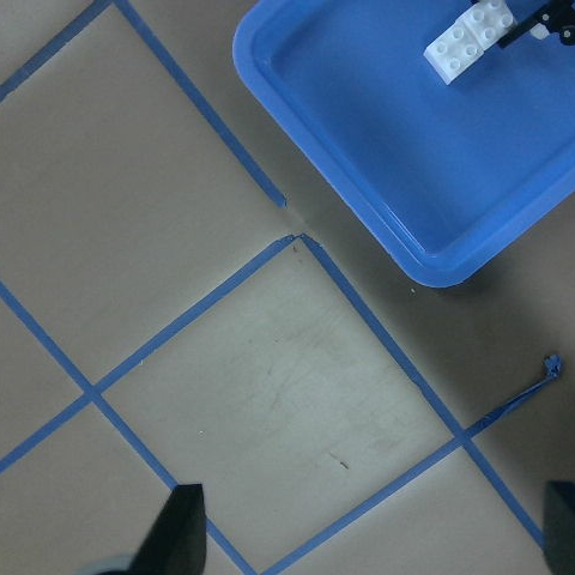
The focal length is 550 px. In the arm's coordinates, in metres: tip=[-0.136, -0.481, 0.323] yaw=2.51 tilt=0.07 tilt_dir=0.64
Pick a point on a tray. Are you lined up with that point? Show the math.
Tray: at (427, 258)
Spot straight below the gripper: (355, 292)
Offset right in the image ≈ 0.060 m
Offset up in the image ≈ 0.030 m
Image right, in the arm's axes = (cos(yaw), sin(yaw)) = (cos(2.51), sin(2.51)) = (-0.807, 0.590)
Image up, in the arm's axes = (-sin(yaw), cos(yaw)) = (-0.590, -0.807)
Move = offset right * image right + offset up * image up = 0.060 * (-0.807, 0.590) + 0.030 * (-0.590, -0.807) = (-0.066, 0.011) m
Target = tip + move = (-0.136, -0.481) + (-0.066, 0.011) = (-0.202, -0.470) m
Distance to move = sqrt((-0.066)^2 + 0.011^2) = 0.067 m
Lined up (within 0.02 m)? 0.067 >= 0.02, so no
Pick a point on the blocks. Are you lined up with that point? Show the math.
Blocks: at (471, 37)
Spot straight below the gripper: (355, 292)
Offset right in the image ≈ 0.090 m
Offset up in the image ≈ 0.202 m
Image right, in the arm's axes = (cos(yaw), sin(yaw)) = (cos(2.51), sin(2.51)) = (-0.807, 0.590)
Image up, in the arm's axes = (-sin(yaw), cos(yaw)) = (-0.590, -0.807)
Move = offset right * image right + offset up * image up = 0.090 * (-0.807, 0.590) + 0.202 * (-0.590, -0.807) = (-0.192, -0.110) m
Target = tip + move = (-0.136, -0.481) + (-0.192, -0.110) = (-0.328, -0.591) m
Distance to move = sqrt((-0.192)^2 + (-0.110)^2) = 0.221 m
Lined up (within 0.02 m)? 0.221 >= 0.02, so no
